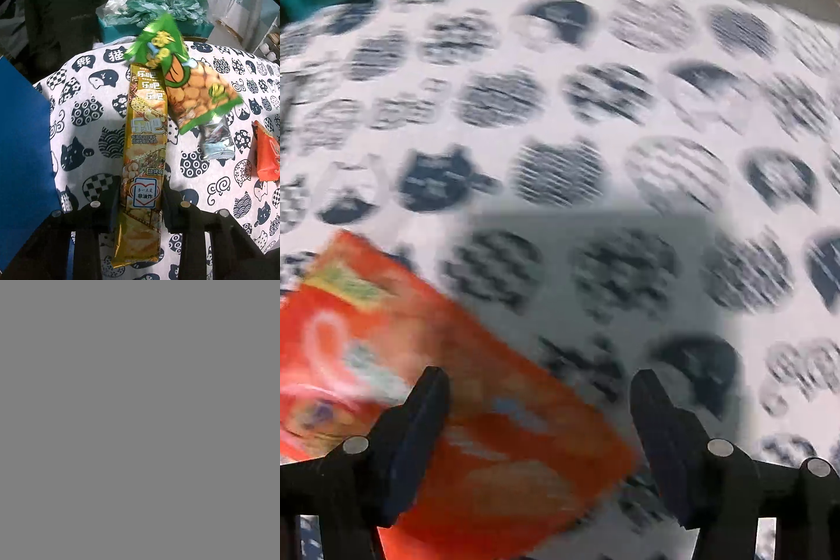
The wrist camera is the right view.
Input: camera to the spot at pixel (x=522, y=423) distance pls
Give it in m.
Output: 0.107 meters
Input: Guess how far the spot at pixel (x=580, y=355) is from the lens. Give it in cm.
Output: 13.5 centimeters
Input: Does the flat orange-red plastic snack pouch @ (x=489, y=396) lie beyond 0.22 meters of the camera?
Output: no
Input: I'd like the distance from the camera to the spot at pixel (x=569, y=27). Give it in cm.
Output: 15.4 centimeters
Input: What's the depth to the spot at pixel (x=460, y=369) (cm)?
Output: 11.1 centimeters
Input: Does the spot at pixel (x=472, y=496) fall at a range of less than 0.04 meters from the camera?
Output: no
